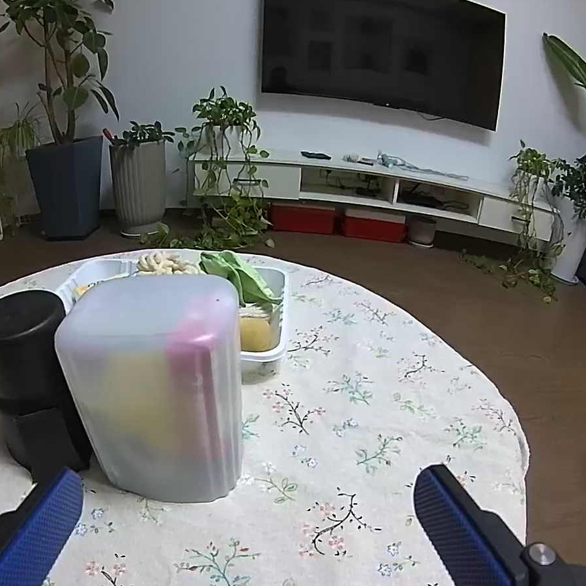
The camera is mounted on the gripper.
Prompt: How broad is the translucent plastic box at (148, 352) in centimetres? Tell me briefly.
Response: Best guess: 10.4 cm.

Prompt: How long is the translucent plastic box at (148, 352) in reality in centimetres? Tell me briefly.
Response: Somewhere around 15.1 cm.

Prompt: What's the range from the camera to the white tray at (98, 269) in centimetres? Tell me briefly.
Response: Estimated at 52.6 cm.

